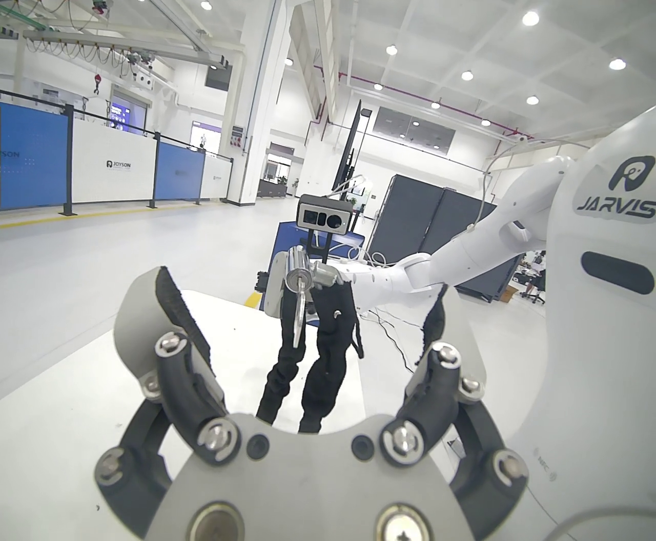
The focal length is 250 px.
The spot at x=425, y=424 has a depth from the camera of 0.2 feet.
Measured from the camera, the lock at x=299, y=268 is 0.5 feet away.
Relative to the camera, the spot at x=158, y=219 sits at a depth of 11.3 feet.
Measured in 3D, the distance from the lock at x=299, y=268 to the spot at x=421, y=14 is 19.5 feet.
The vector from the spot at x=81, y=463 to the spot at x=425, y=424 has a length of 1.5 feet.
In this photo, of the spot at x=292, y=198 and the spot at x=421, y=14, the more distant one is the spot at x=292, y=198.
